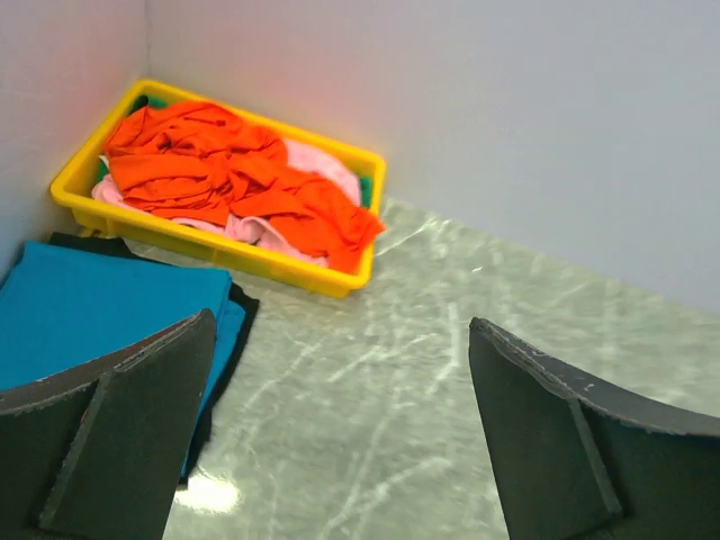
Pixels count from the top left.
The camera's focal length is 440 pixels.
Can you tell how far point x=134, y=482 is from the camera?

around 0.10 metres

Tell me the distance between the camera and point x=257, y=430.

around 0.46 metres

Relative to the camera, is point x=29, y=280 nearer than point x=393, y=297?

yep

Estimate the camera's range to point x=518, y=236.

around 0.76 metres

From the camera, how far is point x=370, y=332?

around 0.57 metres

Distance of point x=518, y=55 from the lens?

around 0.53 metres

